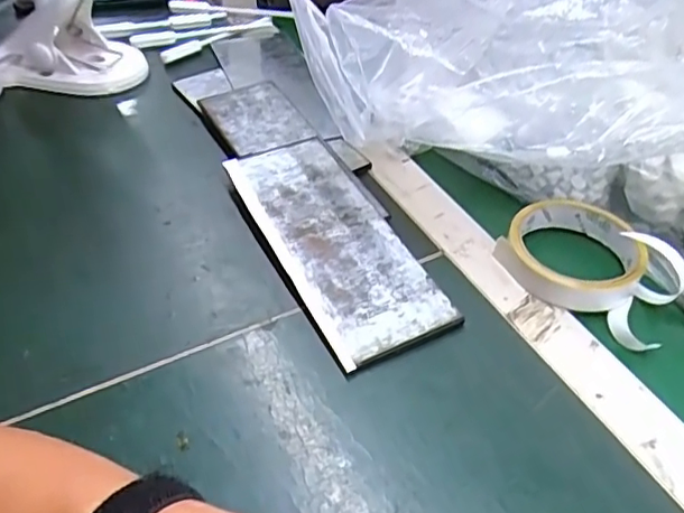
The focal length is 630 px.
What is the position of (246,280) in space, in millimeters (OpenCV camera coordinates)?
(-64, 16, 420)

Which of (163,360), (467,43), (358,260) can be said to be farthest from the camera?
(467,43)

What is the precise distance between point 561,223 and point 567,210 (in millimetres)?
11

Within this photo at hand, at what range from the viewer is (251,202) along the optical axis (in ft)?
1.512

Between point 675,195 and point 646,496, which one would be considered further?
point 675,195

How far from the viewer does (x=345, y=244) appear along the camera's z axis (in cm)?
43.4

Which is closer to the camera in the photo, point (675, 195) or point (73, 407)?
point (73, 407)

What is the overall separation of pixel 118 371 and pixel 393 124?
0.756ft

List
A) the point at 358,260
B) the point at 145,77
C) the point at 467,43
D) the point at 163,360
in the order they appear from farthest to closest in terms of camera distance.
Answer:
1. the point at 145,77
2. the point at 467,43
3. the point at 358,260
4. the point at 163,360

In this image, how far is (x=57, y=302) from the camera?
410 mm

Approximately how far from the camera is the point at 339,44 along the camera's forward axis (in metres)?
0.469

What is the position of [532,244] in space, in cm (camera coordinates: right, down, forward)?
(14.1, -0.9, 46.8)

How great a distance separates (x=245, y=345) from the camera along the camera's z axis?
38.4 cm

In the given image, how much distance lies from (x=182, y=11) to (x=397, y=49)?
13.30 inches

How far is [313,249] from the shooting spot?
43.0 cm

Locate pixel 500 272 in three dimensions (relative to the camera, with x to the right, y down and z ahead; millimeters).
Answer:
(108, 11, 430)

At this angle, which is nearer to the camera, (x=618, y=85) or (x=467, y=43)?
(x=618, y=85)

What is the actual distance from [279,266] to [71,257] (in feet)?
0.499

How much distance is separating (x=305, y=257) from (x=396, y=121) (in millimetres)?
108

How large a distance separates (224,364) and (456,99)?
0.742 feet

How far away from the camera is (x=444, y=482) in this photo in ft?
1.067

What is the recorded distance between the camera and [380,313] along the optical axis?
1.300ft

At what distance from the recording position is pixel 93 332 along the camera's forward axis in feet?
1.281
